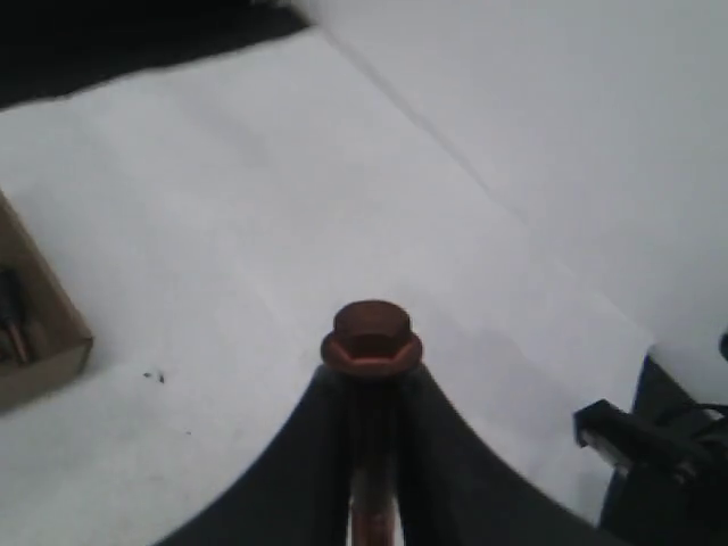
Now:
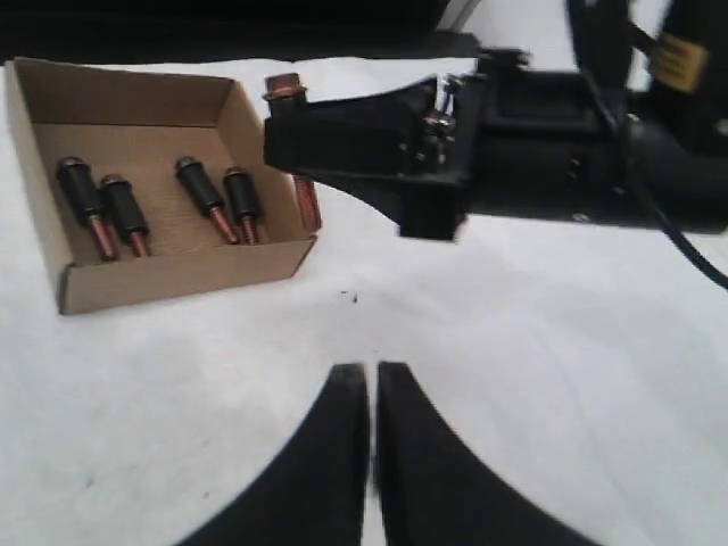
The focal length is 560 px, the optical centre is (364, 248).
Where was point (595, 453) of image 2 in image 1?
hidden
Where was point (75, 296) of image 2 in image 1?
out of view
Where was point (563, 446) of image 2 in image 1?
hidden
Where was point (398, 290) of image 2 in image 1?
[214, 352]
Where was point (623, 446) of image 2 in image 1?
hidden
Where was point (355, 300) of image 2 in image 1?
[161, 380]
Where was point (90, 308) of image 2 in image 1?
out of view
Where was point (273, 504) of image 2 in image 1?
on the gripper
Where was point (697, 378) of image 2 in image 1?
[523, 360]
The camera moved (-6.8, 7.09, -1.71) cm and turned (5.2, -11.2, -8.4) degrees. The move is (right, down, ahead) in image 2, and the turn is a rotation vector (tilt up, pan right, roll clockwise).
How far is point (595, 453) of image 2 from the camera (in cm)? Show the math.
Same point in image 1: hidden, so can't triangulate
Depth by eye ≈ 42.4 cm
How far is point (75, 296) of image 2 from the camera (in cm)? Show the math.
Same point in image 1: out of view, so can't triangulate
Depth by eye ≈ 29.6 cm
